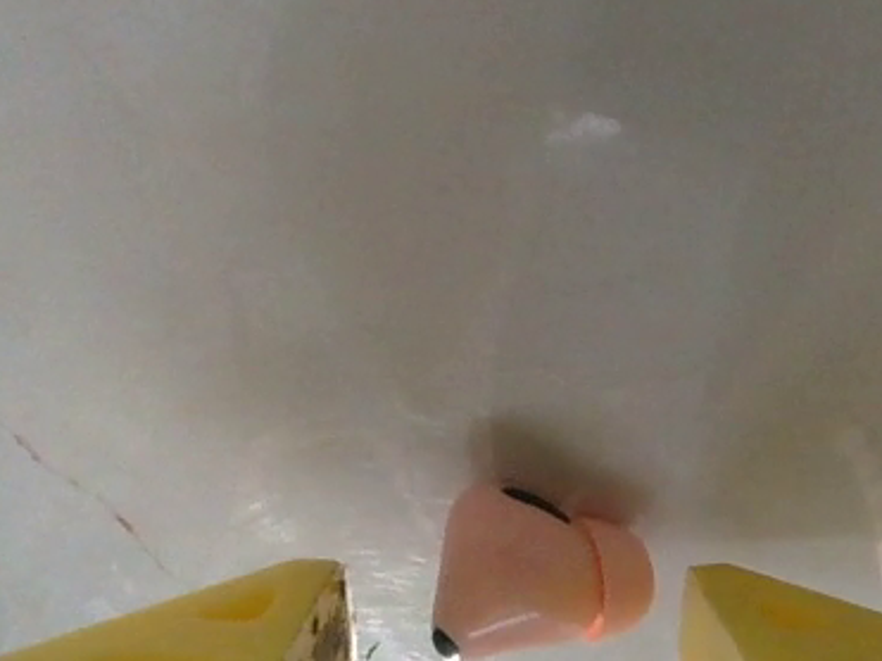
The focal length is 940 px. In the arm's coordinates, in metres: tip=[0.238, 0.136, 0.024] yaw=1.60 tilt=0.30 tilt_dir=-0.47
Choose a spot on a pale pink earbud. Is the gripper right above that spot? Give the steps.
Pale pink earbud: at (536, 574)
Going straight down, the gripper lands at: (515, 606)
Error right in the picture ≈ 0.001 m
Error up in the picture ≈ 0.008 m
Picture right, in the arm's axes = (cos(yaw), sin(yaw)) = (cos(1.60), sin(1.60)) = (-0.029, 1.000)
Picture up, in the arm's axes = (-sin(yaw), cos(yaw)) = (-1.000, -0.029)
Move = error right × picture right + error up × picture up = 0.001 × (-0.029, 1.000) + 0.008 × (-1.000, -0.029) = (-0.008, 0.001) m
Target = tip + move = (0.238, 0.136) + (-0.008, 0.001) = (0.230, 0.137) m
Length of the move = √((-0.008)² + 0.001²) = 0.008 m
Lined up (within 0.02 m)? 0.008 < 0.02, so yes
